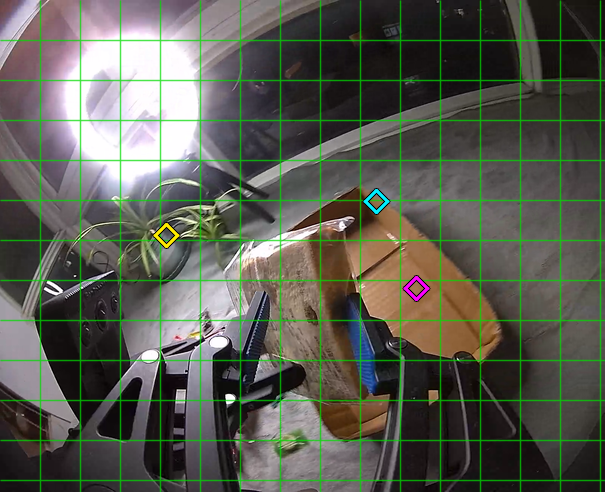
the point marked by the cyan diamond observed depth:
280 mm
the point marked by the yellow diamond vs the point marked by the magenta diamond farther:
the point marked by the yellow diamond
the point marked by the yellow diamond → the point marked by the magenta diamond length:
548 mm
